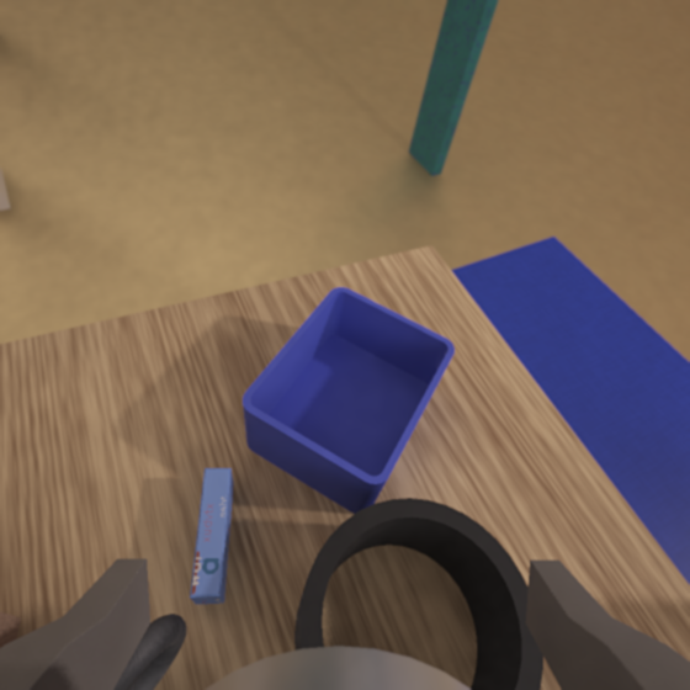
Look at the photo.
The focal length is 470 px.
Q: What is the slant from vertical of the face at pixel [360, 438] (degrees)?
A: 90
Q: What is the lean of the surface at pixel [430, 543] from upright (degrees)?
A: 0
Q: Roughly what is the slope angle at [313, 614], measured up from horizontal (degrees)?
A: 0
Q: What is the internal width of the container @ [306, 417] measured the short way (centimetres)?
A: 7
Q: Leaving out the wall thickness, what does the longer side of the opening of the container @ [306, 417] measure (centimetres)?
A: 9
